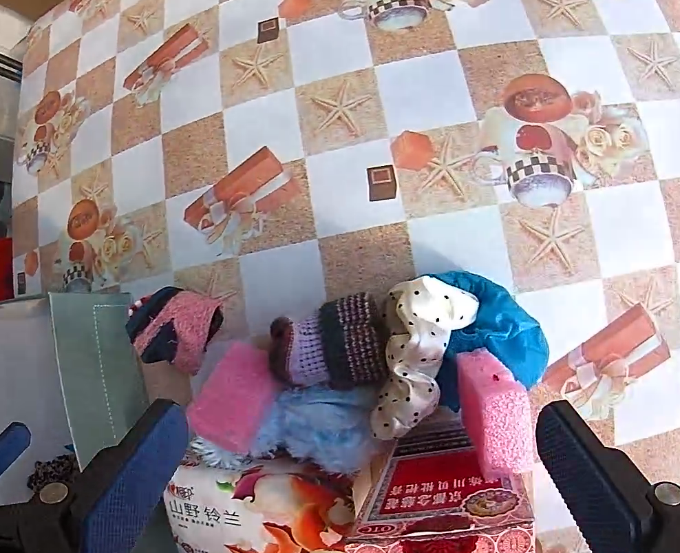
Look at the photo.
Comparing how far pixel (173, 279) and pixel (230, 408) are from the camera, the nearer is pixel (230, 408).
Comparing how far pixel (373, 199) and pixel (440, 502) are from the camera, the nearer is pixel (440, 502).
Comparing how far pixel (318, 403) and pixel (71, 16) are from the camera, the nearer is pixel (318, 403).
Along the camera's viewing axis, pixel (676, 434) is 235 mm out.
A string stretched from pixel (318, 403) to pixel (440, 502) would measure 124 mm.
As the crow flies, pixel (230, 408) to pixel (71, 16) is 528 mm.
